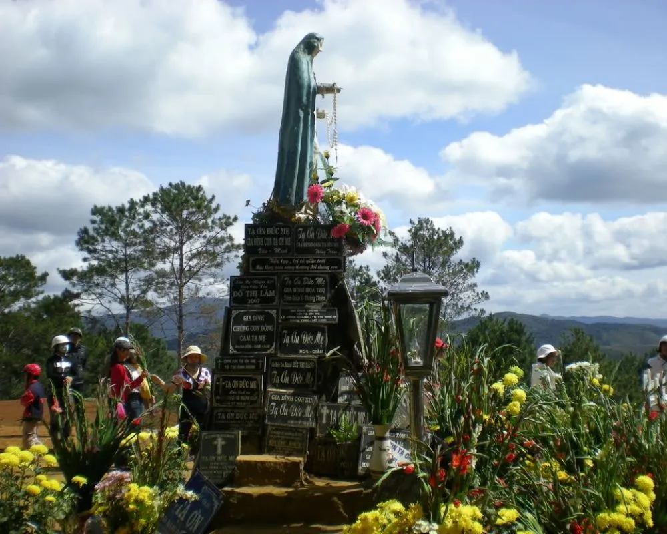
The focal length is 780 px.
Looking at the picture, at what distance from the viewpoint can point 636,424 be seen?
15.4ft

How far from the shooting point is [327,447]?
6.81m

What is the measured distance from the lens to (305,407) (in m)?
7.05

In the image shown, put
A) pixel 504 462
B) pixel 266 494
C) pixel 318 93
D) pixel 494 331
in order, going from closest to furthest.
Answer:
pixel 504 462
pixel 266 494
pixel 318 93
pixel 494 331

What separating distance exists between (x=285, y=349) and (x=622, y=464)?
3735 millimetres

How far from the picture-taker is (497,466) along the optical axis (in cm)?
470

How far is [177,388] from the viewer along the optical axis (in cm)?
753

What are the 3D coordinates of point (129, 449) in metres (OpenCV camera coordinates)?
(-1.46, 1.30, 5.59)

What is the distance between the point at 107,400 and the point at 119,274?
24086 millimetres

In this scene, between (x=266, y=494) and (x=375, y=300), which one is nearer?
(x=266, y=494)

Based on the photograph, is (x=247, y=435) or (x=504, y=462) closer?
(x=504, y=462)

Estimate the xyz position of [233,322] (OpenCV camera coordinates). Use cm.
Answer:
(-98, 54, 764)

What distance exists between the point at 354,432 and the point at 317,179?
3172 mm

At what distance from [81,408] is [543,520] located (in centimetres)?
304

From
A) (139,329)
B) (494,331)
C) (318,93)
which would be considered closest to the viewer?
(318,93)

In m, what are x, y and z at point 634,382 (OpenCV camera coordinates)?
(6.79, 2.59, 17.64)

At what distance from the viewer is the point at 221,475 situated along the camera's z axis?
6.67 metres

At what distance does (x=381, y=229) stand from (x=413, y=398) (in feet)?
10.5

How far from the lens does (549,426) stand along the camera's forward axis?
4.99 m

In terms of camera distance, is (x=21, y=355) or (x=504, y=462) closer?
(x=504, y=462)

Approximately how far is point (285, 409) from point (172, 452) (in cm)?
153

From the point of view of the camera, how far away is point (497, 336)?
15.1 meters

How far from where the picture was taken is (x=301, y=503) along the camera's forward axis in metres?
6.18
